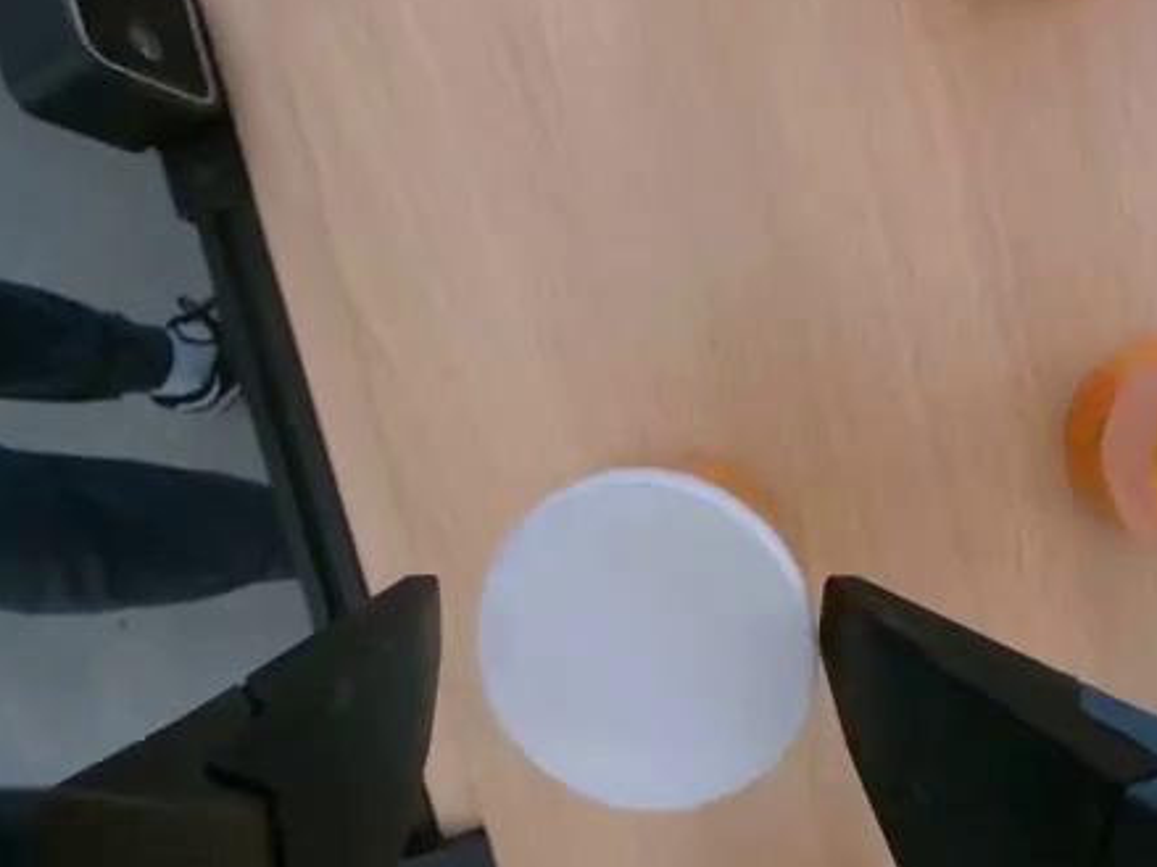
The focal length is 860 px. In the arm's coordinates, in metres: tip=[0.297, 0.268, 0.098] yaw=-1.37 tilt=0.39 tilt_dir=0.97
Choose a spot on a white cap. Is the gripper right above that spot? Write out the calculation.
White cap: at (647, 612)
Going straight down, the gripper lands at: (642, 607)
Gap right in the image: about 0.002 m
Gap up in the image: about 0.002 m
Image right, in the arm's axes = (cos(yaw), sin(yaw)) = (cos(-1.37), sin(-1.37)) = (0.199, -0.980)
Image up, in the arm's axes = (-sin(yaw), cos(yaw)) = (0.980, 0.199)
Move = gap right * image right + gap up * image up = 0.002 * (0.199, -0.980) + 0.002 * (0.980, 0.199) = (0.002, -0.002) m
Target = tip + move = (0.297, 0.268) + (0.002, -0.002) = (0.299, 0.266) m
Length of the move = sqrt(0.002^2 + (-0.002)^2) = 0.003 m
Lined up (within 0.02 m)? 0.003 < 0.02, so yes
